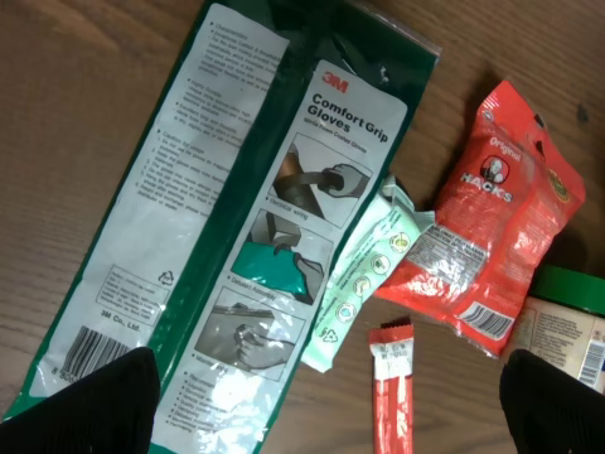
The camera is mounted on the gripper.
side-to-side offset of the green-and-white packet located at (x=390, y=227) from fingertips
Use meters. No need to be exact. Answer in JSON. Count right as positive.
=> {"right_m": 0.04}
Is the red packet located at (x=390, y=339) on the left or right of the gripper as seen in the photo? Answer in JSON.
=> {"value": "right"}
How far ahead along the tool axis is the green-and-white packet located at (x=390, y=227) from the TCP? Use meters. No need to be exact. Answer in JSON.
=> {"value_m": 0.16}
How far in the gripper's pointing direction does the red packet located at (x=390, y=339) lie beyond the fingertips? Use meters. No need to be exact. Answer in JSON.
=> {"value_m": 0.15}
